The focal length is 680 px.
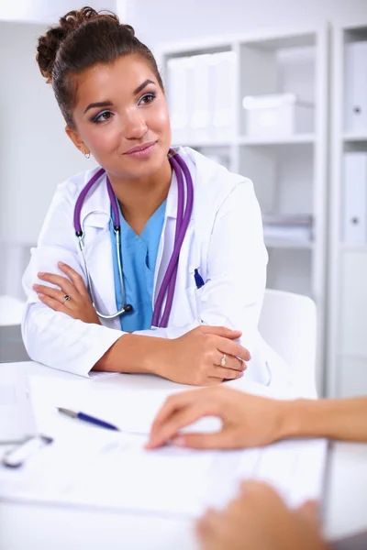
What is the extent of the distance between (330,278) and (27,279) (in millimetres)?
1520

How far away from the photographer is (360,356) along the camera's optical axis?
250 centimetres

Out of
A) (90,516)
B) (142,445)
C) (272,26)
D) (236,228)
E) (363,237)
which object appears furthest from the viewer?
(272,26)

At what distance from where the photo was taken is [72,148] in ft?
11.2

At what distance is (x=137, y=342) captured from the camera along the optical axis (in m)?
1.04

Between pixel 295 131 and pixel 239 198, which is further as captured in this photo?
pixel 295 131

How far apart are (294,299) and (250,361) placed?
0.17 metres

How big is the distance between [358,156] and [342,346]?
70cm

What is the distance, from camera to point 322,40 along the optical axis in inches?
97.2

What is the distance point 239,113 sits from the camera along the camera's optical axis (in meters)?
2.69

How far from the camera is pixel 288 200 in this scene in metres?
2.90

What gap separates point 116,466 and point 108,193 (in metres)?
0.81

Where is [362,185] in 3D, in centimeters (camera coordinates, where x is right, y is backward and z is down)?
(64, -243, -32)

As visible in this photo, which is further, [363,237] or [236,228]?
[363,237]

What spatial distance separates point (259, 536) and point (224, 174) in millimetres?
885

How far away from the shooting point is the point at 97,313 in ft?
4.21

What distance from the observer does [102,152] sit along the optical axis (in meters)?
1.27

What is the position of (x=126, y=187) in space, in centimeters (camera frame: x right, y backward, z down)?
(-11, -134, -17)

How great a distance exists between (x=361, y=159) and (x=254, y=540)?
2.11 metres

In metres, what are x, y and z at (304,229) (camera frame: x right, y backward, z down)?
(0.45, -2.54, -0.17)

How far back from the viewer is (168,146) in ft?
4.19

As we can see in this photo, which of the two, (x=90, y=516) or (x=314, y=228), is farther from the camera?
(x=314, y=228)

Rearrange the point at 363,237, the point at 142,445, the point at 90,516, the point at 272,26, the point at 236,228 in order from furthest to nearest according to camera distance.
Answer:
the point at 272,26
the point at 363,237
the point at 236,228
the point at 142,445
the point at 90,516
